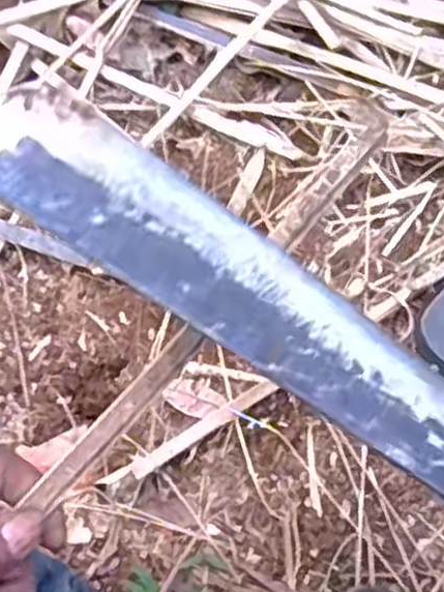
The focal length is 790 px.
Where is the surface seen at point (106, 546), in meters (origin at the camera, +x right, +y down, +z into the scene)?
(-0.081, 0.177, 0.565)

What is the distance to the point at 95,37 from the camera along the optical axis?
72.5cm

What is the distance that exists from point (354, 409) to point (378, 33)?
0.497 metres

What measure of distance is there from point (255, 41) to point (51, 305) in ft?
0.952

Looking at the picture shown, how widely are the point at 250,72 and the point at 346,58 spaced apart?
86 millimetres

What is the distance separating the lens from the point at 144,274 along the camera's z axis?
0.897 feet

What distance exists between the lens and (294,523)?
0.558 metres

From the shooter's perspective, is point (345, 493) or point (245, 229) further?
point (345, 493)

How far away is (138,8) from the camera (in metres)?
0.755

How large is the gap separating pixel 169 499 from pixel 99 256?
0.338 meters

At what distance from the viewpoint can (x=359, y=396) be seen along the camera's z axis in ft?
0.945

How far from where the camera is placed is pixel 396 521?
559 mm

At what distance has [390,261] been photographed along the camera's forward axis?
0.637 metres

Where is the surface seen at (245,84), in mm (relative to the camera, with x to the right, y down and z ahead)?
(22, -188, 711)

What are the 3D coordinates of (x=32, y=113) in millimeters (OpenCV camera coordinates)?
(-63, -61, 277)

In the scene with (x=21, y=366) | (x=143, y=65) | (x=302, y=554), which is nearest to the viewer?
(x=302, y=554)

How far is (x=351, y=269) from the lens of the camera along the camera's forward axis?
2.077 feet

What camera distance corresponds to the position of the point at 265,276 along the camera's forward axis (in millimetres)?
288

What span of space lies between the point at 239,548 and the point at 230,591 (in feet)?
0.096

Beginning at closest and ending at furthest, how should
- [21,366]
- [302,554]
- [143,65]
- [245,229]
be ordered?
[245,229] → [302,554] → [21,366] → [143,65]

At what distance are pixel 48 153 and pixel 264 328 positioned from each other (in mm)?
94

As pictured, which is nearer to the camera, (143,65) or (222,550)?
(222,550)

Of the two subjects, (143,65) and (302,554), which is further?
(143,65)
